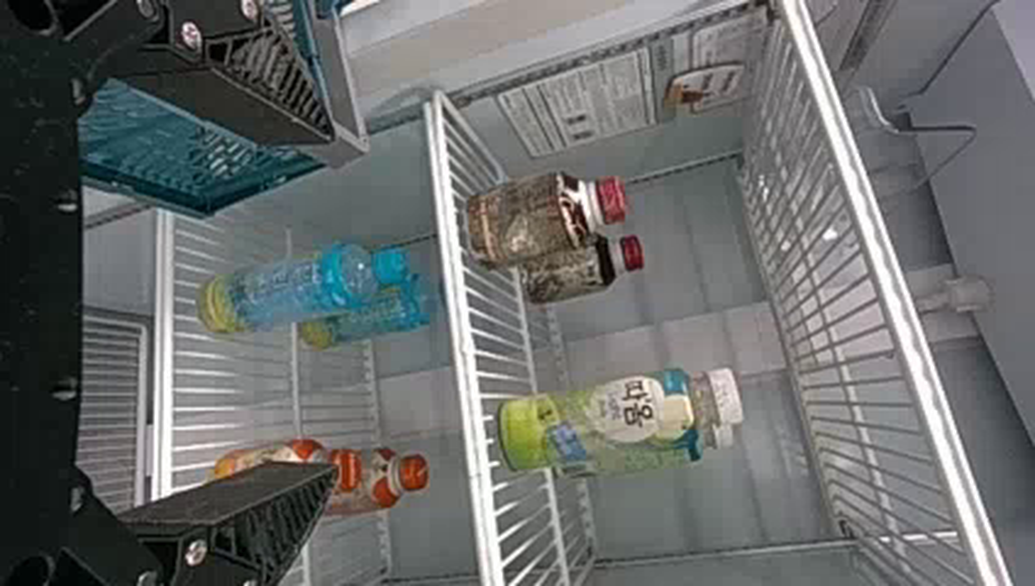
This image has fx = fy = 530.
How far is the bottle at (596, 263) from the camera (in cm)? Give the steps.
Physical span ≈ 12.7 cm
Edges: (525, 290), (640, 248)
Span in pixels = √((640 - 525)² + (290 - 248)²) = 122 px
Depth = focal length × physical span / span in pixels = 530 × 12.7 / 122 = 55.2 cm
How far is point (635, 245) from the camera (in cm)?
55.1
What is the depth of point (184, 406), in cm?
47.4
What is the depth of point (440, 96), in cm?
44.3
